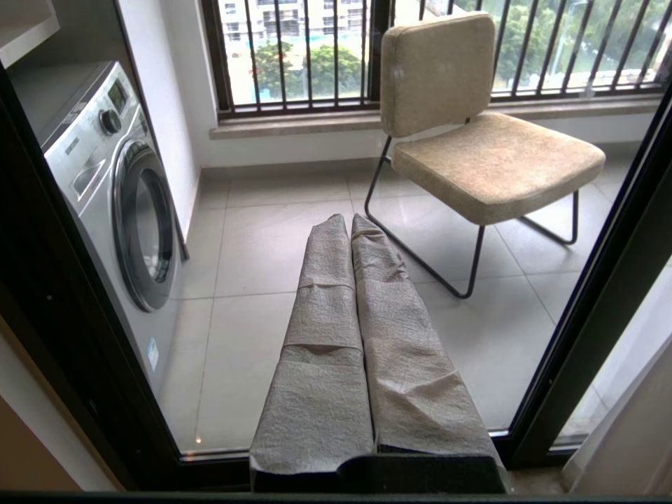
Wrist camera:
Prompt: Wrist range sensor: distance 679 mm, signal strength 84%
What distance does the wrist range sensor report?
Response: The wrist range sensor reports a distance of 679 mm.

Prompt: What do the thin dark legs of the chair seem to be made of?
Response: The chair's legs seem to be made of metal.

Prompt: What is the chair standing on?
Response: On the tiled floor

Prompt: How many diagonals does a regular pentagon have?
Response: A regular pentagon has five diagonals.

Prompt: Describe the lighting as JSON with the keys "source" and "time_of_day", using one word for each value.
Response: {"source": "window", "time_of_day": "daytime"}

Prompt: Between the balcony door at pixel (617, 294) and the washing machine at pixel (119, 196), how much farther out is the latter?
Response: With the balcony door at pixel (617, 294) set to zero depth, the washing machine at pixel (119, 196) sits at 0.31 meters.

